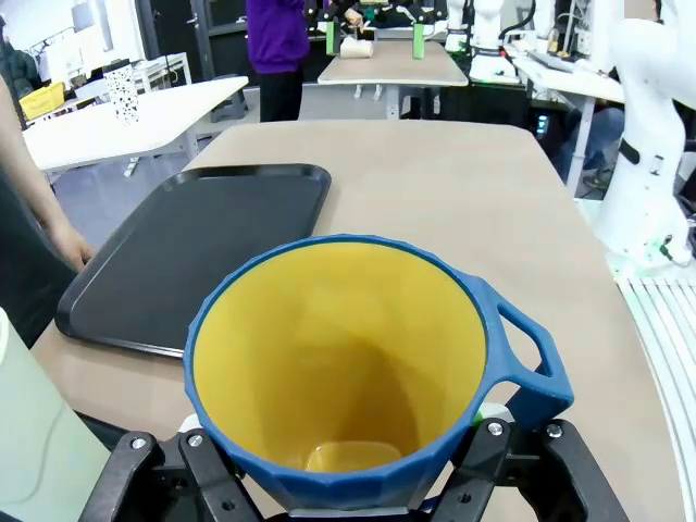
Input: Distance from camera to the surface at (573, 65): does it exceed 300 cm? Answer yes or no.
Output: No.
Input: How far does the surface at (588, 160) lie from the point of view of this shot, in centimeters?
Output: 193.2 cm from the camera.
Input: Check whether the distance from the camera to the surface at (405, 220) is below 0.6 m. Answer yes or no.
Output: Yes.
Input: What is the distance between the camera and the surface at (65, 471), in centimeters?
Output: About 13.4 cm from the camera.
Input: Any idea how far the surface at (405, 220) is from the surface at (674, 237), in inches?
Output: Roughly 20.3 in in a straight line.
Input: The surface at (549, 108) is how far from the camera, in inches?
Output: 82.6 in or so.
